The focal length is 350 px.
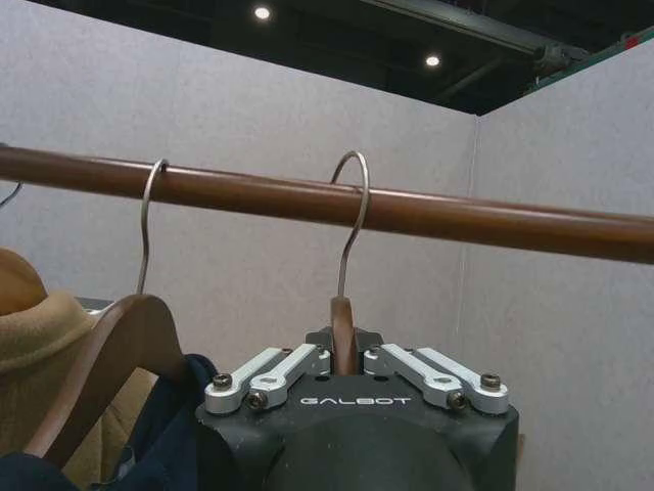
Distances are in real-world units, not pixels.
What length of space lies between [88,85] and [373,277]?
0.80 metres

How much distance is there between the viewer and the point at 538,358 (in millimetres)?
1258

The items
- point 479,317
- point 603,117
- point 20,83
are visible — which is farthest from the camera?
point 479,317

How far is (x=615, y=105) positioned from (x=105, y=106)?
1442 millimetres

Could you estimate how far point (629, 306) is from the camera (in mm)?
1018

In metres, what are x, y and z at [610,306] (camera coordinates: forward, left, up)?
(1.065, -0.858, -0.228)

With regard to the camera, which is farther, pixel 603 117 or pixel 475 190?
pixel 475 190

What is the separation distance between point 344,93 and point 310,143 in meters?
0.16

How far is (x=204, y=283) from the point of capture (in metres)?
0.79

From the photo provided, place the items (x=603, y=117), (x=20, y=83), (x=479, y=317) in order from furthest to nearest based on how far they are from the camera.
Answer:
(x=479, y=317) → (x=603, y=117) → (x=20, y=83)

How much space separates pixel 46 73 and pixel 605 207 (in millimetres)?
1524

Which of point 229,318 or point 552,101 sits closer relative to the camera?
point 229,318

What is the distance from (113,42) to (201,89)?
0.20 metres

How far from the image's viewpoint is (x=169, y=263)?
769 mm

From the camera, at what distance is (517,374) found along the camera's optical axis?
1.33 meters

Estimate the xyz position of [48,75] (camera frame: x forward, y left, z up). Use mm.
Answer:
(727, 578, 324)

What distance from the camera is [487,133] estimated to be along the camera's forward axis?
1504 mm

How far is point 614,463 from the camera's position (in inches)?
39.88

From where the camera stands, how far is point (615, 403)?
1022 millimetres

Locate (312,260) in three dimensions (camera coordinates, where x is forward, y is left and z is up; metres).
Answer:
(0.853, 0.035, -0.069)

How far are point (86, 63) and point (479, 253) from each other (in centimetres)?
133.5

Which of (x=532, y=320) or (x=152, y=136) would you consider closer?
(x=152, y=136)

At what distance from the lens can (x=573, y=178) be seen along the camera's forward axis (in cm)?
121.3
